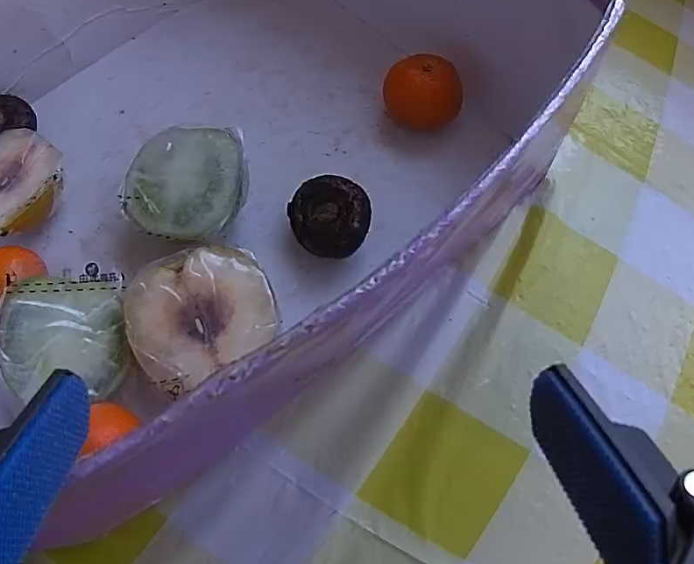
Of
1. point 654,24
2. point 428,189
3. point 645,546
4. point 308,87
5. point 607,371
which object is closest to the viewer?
point 645,546

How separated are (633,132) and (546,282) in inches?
5.09

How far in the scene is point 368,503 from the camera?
217mm

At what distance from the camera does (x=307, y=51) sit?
306 mm

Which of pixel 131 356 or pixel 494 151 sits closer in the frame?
pixel 131 356

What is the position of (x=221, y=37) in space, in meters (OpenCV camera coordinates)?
(-0.078, -0.153, 0.310)

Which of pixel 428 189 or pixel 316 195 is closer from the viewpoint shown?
pixel 316 195

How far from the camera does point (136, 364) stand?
0.725 ft

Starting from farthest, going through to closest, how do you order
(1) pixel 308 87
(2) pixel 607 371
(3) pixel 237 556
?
(1) pixel 308 87 → (2) pixel 607 371 → (3) pixel 237 556

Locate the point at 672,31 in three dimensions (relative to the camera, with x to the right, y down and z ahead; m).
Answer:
(0.266, -0.191, 0.342)

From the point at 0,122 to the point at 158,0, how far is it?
5.06 inches

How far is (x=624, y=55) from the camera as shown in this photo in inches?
12.83

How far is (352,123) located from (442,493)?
19.4 cm

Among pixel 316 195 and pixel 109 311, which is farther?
pixel 316 195

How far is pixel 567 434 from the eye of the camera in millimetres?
94

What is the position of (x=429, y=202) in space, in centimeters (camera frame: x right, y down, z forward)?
(4.2, -3.9, 26.9)

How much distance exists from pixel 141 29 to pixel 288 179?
157mm

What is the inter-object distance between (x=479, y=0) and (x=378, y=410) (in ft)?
0.671

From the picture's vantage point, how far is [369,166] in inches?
10.86

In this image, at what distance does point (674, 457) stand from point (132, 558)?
25.6 cm

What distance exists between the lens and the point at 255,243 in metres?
0.258

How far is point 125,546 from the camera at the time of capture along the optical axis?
20.4cm

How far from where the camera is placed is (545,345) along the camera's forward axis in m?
0.245
